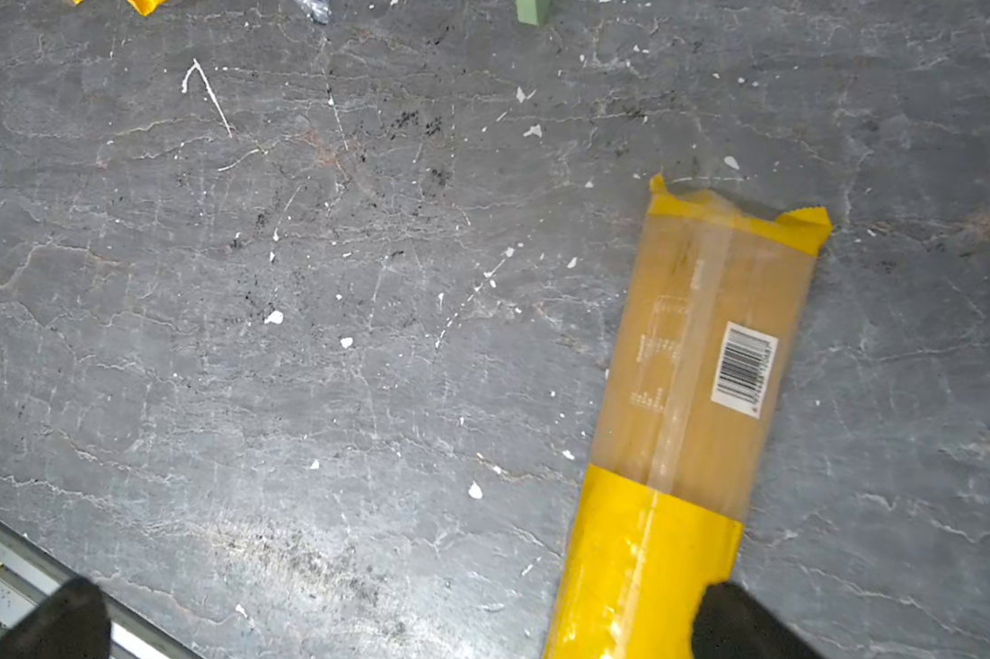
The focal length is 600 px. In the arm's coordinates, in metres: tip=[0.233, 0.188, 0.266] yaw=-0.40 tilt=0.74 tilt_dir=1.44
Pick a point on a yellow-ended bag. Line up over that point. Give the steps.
Yellow-ended bag: at (691, 393)
Spot straight below the gripper: (520, 474)
Gap right in the image: about 0.084 m
Gap up in the image: about 0.039 m
Image right, in the arm's axes = (cos(yaw), sin(yaw)) = (cos(-0.40), sin(-0.40)) = (0.921, -0.389)
Image up, in the arm's axes = (-sin(yaw), cos(yaw)) = (0.389, 0.921)
Move = gap right * image right + gap up * image up = 0.084 * (0.921, -0.389) + 0.039 * (0.389, 0.921) = (0.093, 0.003) m
New position = tip + move = (0.233, 0.188) + (0.093, 0.003) = (0.326, 0.191) m
Distance to move = sqrt(0.093^2 + 0.003^2) = 0.093 m
Lined up before moving (within 0.02 m)? 0.093 >= 0.02, so no
